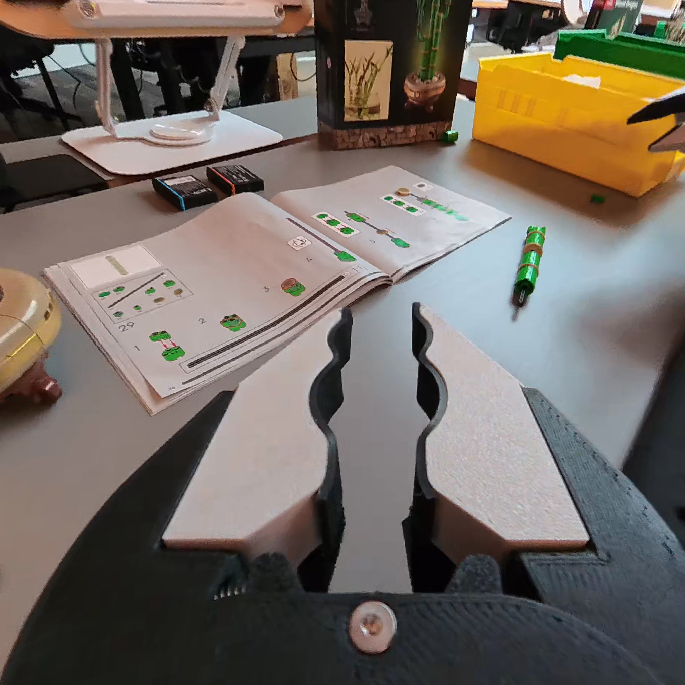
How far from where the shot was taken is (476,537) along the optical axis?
63 millimetres

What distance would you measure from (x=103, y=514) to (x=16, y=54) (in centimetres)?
274.7

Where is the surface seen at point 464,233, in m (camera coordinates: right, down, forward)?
(0.125, -0.109, 0.394)

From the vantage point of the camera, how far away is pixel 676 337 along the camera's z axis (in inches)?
11.21

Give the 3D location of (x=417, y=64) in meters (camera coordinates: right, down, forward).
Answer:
(0.101, -0.359, 0.517)

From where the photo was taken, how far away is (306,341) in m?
0.114

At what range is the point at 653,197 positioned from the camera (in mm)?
484

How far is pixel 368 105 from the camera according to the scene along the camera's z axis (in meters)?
0.526

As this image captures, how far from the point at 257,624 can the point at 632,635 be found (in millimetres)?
48

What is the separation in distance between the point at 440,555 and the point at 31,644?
6.15 inches

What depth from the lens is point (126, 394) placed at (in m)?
0.243

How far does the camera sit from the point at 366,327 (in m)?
0.288

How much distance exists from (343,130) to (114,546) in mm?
563

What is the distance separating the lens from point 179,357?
10.39 inches

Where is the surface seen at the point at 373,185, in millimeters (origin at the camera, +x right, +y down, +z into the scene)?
(40, -183, 470)

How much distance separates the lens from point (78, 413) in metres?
0.233

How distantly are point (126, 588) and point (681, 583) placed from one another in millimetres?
80

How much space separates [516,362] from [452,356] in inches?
7.33
